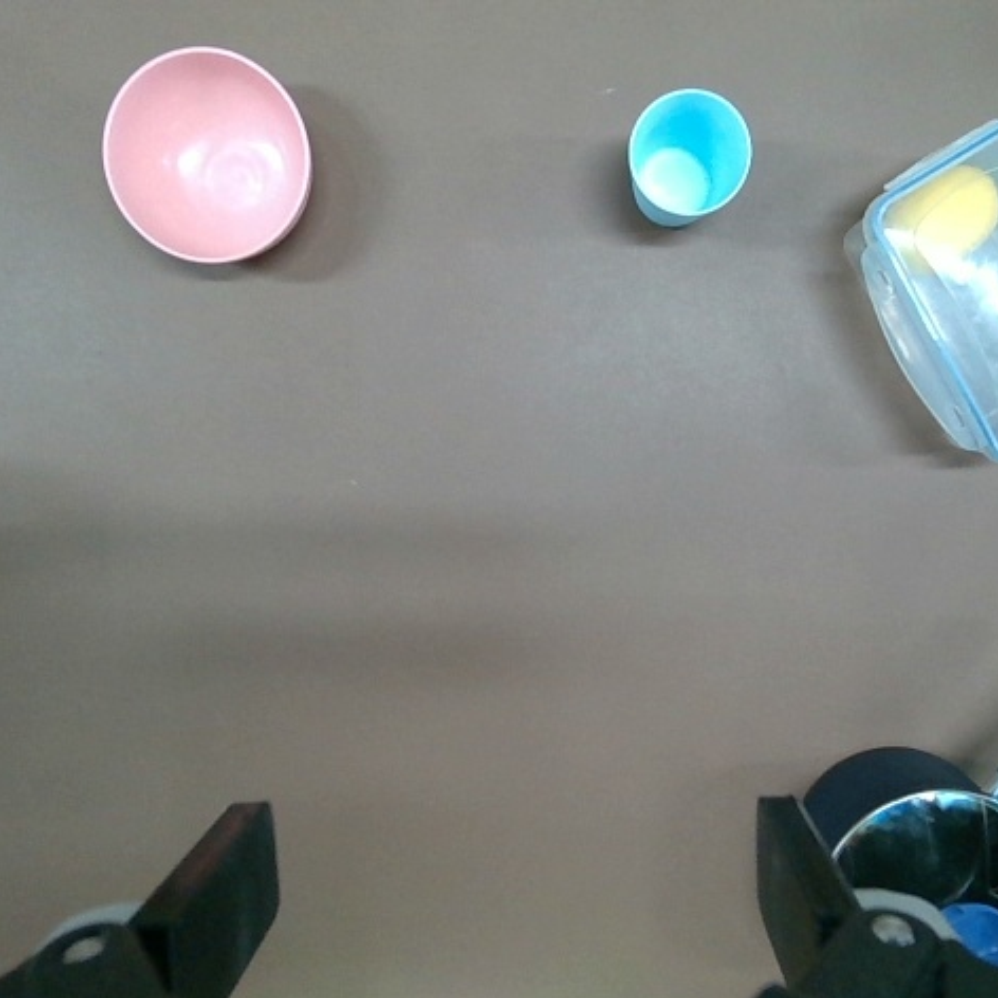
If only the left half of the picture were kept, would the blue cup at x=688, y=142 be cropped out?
Yes.

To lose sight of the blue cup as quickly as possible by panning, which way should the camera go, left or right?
Left.

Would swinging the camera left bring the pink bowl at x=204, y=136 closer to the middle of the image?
Yes.

